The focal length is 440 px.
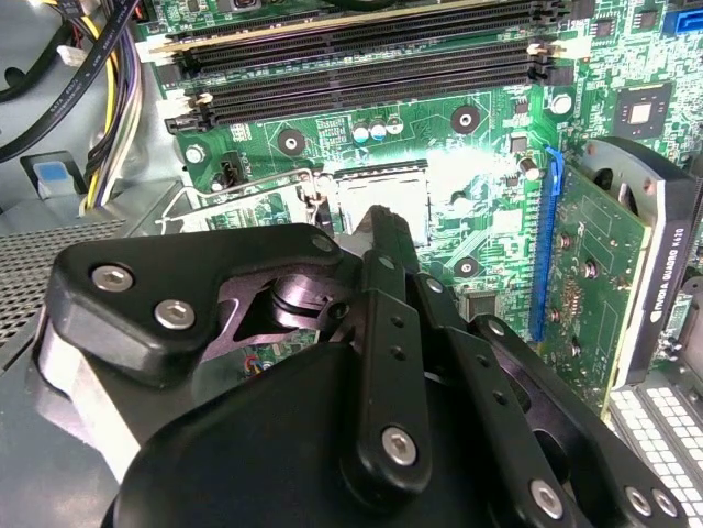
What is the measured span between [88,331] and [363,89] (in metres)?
0.141

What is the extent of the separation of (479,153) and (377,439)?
0.514 feet

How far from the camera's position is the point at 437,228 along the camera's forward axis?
211mm

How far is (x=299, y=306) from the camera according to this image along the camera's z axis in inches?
4.51

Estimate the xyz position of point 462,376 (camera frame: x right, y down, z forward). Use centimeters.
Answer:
(2.3, 2.3, 8.8)

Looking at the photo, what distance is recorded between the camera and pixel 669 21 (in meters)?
0.160

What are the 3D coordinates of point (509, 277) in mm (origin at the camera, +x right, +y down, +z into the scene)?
(82, 8, 225)

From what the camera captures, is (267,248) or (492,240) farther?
(492,240)

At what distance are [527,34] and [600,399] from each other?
0.144 m

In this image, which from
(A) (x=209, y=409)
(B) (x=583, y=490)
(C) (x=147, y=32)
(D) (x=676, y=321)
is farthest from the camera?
(D) (x=676, y=321)

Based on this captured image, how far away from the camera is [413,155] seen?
192 mm

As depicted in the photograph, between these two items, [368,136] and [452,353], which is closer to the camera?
[452,353]

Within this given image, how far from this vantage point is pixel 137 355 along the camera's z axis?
2.62 inches

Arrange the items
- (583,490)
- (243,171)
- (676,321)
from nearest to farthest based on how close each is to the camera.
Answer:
1. (583,490)
2. (243,171)
3. (676,321)

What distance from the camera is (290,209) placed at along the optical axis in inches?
7.89

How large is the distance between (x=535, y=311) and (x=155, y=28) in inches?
8.58

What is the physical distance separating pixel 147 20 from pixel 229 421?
0.524 feet

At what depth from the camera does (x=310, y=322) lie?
11.4 centimetres

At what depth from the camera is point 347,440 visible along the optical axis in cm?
6.4

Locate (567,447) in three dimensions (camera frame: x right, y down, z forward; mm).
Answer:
(48, 41, 95)

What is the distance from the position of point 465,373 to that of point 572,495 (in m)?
0.034

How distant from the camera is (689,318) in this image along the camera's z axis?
237mm
